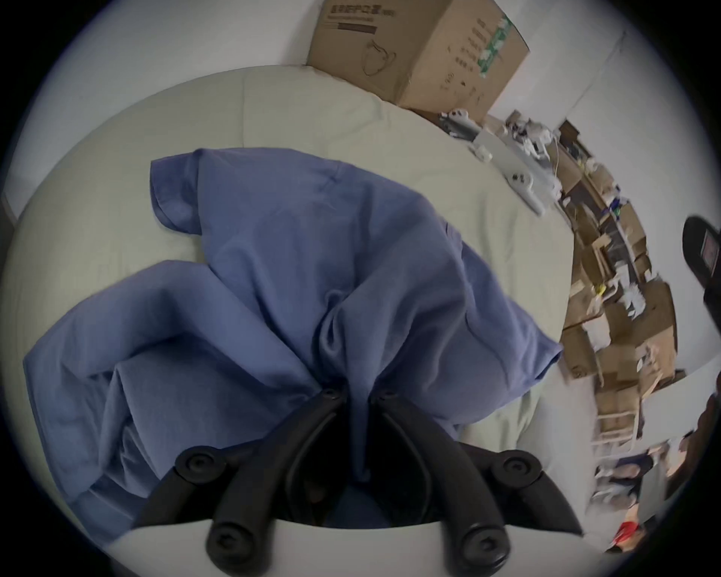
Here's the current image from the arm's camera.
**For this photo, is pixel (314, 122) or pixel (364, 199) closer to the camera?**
pixel (364, 199)

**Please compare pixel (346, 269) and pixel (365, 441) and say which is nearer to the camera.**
pixel (365, 441)

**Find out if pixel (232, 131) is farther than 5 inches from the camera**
Yes

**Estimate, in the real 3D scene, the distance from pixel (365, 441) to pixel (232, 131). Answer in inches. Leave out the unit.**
13.9

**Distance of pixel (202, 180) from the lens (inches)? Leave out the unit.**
4.3

